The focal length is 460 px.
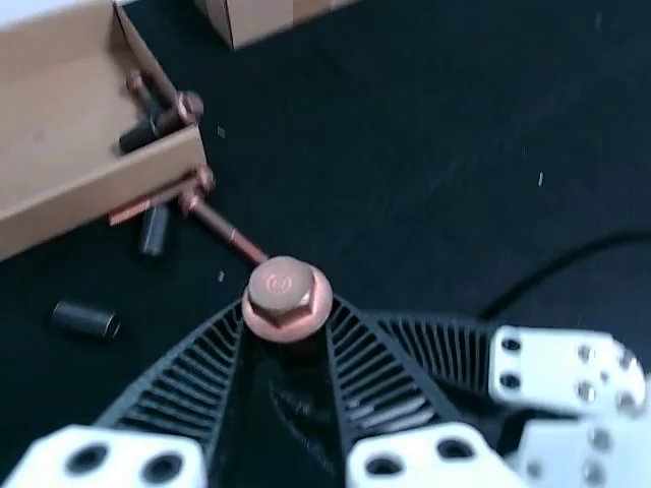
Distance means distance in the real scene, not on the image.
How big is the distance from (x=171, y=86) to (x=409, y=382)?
0.315 m

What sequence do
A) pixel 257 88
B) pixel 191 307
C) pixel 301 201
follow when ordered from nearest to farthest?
pixel 191 307 < pixel 301 201 < pixel 257 88

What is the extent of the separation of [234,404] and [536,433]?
7.7 cm

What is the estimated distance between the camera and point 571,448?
112mm

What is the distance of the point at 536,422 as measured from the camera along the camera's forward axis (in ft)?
0.399

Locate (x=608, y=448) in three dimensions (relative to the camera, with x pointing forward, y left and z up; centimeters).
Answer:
(11.1, -6.8, -4.9)

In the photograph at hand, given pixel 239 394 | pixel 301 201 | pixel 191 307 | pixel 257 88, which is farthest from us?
pixel 257 88

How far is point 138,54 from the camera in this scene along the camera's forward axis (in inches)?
14.70

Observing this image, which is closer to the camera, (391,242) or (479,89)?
(391,242)

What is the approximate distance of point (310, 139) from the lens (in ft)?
1.170

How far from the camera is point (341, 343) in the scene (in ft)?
0.350

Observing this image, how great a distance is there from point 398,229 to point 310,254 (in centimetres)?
6.5

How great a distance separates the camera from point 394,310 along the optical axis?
29.6 cm

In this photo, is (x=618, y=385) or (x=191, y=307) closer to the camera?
(x=618, y=385)

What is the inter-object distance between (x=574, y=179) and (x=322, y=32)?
9.70 inches

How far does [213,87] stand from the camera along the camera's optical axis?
376 mm

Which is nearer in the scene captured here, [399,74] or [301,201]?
[301,201]

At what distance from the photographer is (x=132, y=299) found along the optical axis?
0.290 metres

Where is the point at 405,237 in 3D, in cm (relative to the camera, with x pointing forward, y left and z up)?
(32.1, -5.5, 0.5)

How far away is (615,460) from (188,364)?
101 mm

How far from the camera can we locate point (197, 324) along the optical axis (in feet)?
0.936

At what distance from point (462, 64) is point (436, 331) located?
1.074 ft

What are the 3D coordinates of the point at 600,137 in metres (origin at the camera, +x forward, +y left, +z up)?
(0.375, -0.223, 0.086)
